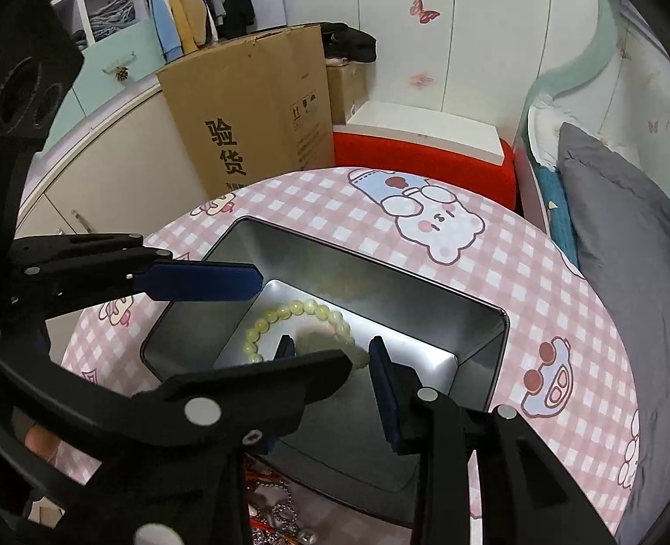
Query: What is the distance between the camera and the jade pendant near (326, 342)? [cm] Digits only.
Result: 16.1
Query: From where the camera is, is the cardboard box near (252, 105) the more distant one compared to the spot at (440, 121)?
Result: no
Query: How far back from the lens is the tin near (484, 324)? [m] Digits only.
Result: 0.108
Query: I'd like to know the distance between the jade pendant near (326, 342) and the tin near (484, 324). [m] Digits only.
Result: 0.092
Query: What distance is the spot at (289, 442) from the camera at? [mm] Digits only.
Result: 130
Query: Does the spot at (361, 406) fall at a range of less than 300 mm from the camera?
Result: yes
